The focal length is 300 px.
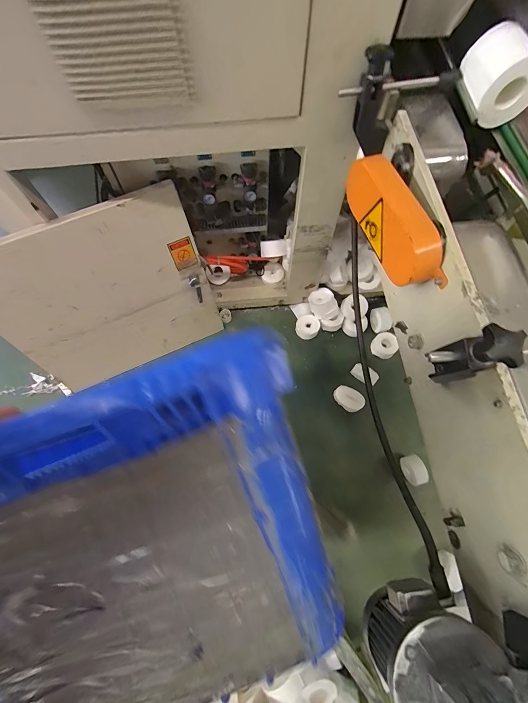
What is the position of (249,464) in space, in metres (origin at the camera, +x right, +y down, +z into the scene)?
(-0.015, 0.120, 0.301)

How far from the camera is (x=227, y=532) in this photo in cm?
29.2

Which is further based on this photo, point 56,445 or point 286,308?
point 286,308

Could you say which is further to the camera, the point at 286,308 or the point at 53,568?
the point at 286,308

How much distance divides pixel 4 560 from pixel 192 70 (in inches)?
29.64

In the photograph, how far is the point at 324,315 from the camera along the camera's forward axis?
1219 millimetres

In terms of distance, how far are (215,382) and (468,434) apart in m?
0.400

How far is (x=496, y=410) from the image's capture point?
1.267ft

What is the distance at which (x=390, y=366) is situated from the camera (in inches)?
46.65

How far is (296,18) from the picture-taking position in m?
0.514

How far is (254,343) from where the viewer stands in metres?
0.329

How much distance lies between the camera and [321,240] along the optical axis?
3.181 feet

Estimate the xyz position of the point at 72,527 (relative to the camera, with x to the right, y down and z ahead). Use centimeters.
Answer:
(-19.2, 17.8, 28.4)

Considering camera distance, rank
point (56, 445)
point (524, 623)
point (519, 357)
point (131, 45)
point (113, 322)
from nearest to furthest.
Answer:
point (56, 445) → point (519, 357) → point (524, 623) → point (131, 45) → point (113, 322)

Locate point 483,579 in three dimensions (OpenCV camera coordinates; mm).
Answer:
(321, 337, 417)

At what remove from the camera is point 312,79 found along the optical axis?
59.7 cm

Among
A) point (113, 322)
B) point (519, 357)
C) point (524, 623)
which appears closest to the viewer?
point (519, 357)

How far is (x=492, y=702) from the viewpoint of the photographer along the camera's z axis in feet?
0.977

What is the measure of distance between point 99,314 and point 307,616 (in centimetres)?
97.2

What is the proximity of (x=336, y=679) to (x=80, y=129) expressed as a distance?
1.371m

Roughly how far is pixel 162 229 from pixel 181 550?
84.2 cm

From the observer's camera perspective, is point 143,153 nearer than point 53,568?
No

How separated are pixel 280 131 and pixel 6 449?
0.745 m
